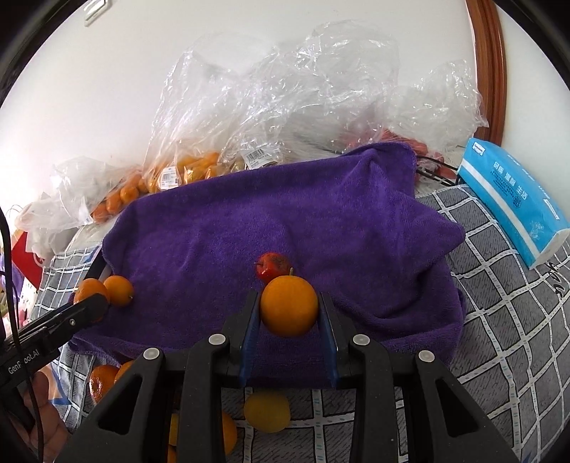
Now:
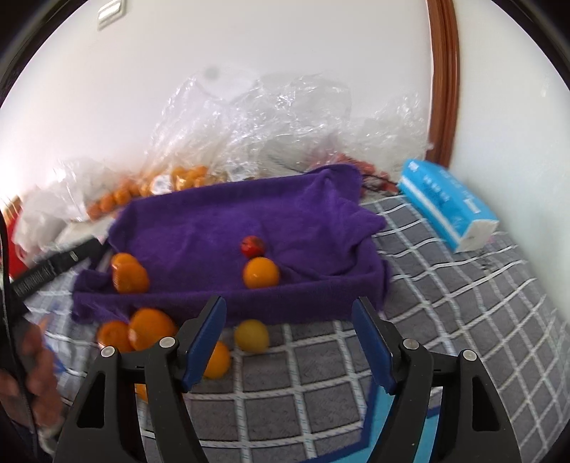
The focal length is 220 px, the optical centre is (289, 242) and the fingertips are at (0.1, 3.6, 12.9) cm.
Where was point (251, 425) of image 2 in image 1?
out of view
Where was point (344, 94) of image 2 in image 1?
[388, 49]
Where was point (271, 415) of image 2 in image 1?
out of view
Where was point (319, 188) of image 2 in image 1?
[363, 175]
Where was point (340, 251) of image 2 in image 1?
[398, 274]
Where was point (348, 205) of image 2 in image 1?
[407, 204]
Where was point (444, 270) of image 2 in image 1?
[521, 299]
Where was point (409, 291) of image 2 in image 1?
[484, 338]
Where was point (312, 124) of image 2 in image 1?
[349, 87]
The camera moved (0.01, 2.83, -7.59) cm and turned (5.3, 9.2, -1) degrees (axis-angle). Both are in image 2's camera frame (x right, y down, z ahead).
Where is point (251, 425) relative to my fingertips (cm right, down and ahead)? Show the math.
Same point in image 1: out of view, so can't triangulate
Depth ≈ 11.0 cm
Right of the camera ≈ -2.6 cm
Down from the camera ≈ 12.5 cm
From the fingertips = (right, down, depth) − fingertips = (-2.6, 12.5, 11.0) − (0.1, 3.6, 12.9) = (-2.7, 8.9, -1.9) cm
Would closing now pinch that exact spot? no
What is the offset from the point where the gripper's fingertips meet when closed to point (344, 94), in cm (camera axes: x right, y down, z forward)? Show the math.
Same point in image 1: (388, 49)
Lens distortion: too large to triangulate
Depth ≈ 23.2 cm
Right of the camera ≈ 7.1 cm
Down from the camera ≈ -19.3 cm
From the fingertips = (right, down, depth) − fingertips = (7.1, -19.3, 23.2) − (0.1, 3.6, 12.9) = (7.0, -22.9, 10.3) cm
Would closing now pinch that exact spot? no
